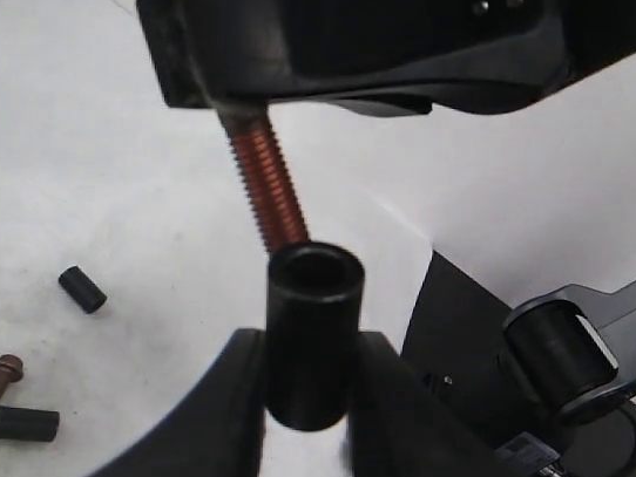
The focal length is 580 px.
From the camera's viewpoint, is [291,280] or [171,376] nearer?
[291,280]

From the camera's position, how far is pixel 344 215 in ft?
2.326

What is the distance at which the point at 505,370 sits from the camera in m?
0.500

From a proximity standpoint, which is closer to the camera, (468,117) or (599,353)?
(599,353)

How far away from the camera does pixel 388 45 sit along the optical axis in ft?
0.349

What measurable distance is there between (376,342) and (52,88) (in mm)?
569

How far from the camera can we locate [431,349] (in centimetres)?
62.1

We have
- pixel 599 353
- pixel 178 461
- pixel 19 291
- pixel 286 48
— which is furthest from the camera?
pixel 599 353

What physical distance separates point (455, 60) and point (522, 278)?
70.6cm

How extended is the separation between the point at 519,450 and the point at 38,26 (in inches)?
25.74

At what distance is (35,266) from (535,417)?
41.3 centimetres

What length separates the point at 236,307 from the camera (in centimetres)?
51.0

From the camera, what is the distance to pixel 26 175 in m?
0.482

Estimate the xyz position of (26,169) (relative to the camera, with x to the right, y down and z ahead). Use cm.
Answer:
(-24.8, -5.9, 48.7)

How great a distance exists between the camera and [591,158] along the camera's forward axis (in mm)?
654

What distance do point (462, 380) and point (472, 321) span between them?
13.5 centimetres

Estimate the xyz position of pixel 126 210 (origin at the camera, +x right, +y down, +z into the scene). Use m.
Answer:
(-0.173, -0.025, 0.517)

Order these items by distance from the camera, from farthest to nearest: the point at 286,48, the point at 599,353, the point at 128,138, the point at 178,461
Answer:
the point at 128,138 > the point at 599,353 > the point at 286,48 > the point at 178,461

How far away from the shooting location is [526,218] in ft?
2.359

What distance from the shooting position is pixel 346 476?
1.491 ft

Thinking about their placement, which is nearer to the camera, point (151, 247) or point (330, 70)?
point (330, 70)

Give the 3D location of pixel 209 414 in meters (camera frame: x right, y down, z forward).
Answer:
(-0.015, 0.025, 0.083)

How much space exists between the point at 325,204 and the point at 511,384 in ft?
0.999
